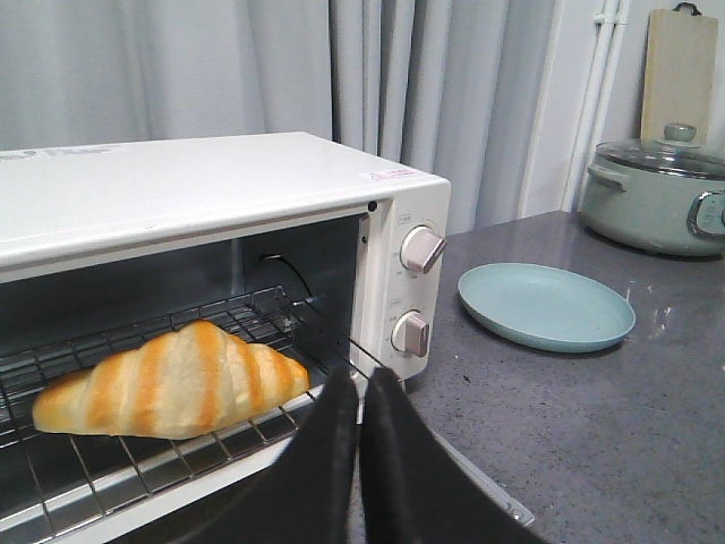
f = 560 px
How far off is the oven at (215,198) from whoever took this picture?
approx. 33.7 cm
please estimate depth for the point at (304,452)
approx. 8.0 cm
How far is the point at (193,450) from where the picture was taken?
approx. 37.1 cm
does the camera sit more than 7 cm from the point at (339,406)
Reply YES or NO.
YES
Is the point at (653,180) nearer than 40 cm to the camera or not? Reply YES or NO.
NO
